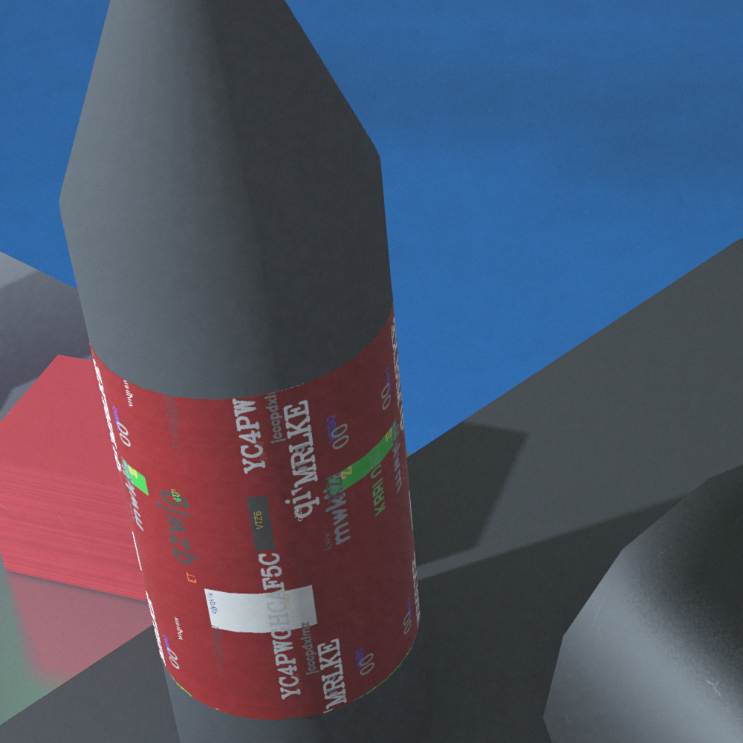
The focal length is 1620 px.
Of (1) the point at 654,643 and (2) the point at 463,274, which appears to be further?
(2) the point at 463,274

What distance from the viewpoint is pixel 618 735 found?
0.25 metres

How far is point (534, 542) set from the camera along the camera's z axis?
54.2cm

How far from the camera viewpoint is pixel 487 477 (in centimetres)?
57.1

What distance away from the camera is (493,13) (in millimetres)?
2380

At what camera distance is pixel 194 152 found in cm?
34.4

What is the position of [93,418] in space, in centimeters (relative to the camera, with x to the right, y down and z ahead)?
(-9.2, 1.6, 53.2)

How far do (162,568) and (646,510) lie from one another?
0.652ft

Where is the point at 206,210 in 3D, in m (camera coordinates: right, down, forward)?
(-0.035, -0.034, 0.347)

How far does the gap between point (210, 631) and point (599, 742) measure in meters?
0.18

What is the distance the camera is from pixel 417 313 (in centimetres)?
177.8

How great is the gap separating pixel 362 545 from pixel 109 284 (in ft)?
0.32

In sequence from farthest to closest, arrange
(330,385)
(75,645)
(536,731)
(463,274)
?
(463,274), (75,645), (536,731), (330,385)

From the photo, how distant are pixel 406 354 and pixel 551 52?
2.378ft

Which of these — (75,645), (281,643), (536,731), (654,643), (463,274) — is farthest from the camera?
(463,274)

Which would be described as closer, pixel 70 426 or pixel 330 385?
pixel 330 385

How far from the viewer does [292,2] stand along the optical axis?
246.9 cm

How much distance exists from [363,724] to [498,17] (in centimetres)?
202.7

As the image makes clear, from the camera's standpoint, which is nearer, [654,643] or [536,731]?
[654,643]

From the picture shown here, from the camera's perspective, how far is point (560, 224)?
1903 millimetres

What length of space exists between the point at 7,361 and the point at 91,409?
12.9 centimetres

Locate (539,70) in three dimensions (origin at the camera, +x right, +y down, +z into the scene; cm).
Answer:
(23.1, -41.5, 222.3)

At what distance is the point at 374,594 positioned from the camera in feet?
1.39
